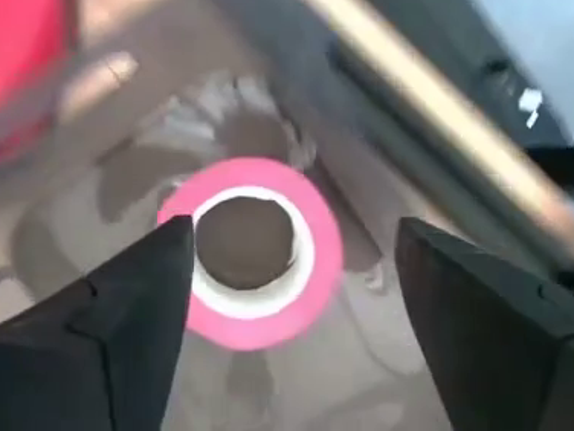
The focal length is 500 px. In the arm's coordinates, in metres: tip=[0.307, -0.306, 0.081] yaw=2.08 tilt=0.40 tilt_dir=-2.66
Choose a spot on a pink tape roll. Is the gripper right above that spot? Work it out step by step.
Pink tape roll: pixel (252, 248)
Spot straight below the gripper: (282, 215)
Error right in the image ≈ -0.010 m
Error up in the image ≈ -0.013 m
Image right, in the arm's axes = (cos(yaw), sin(yaw)) = (cos(2.08), sin(2.08)) = (-0.487, 0.873)
Image up, in the arm's axes = (-sin(yaw), cos(yaw)) = (-0.873, -0.487)
Move = error right × image right + error up × image up = -0.010 × (-0.487, 0.873) + (-0.013) × (-0.873, -0.487) = (0.016, -0.002) m
New position = tip + move = (0.307, -0.306) + (0.016, -0.002) = (0.323, -0.308) m
Length of the move = √(0.016² + (-0.002)²) = 0.016 m
Lined up (within 0.02 m)? 0.016 < 0.02, so yes
